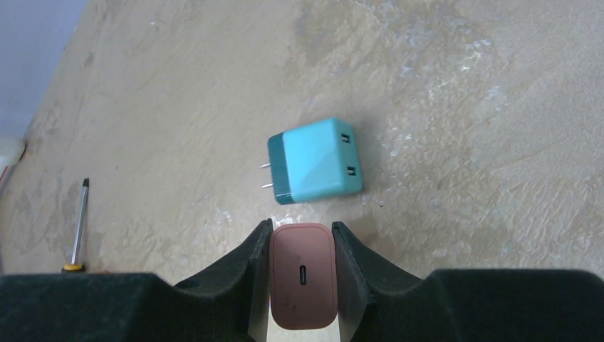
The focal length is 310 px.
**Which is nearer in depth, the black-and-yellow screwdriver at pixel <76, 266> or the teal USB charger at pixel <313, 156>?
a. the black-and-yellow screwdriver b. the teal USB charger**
b

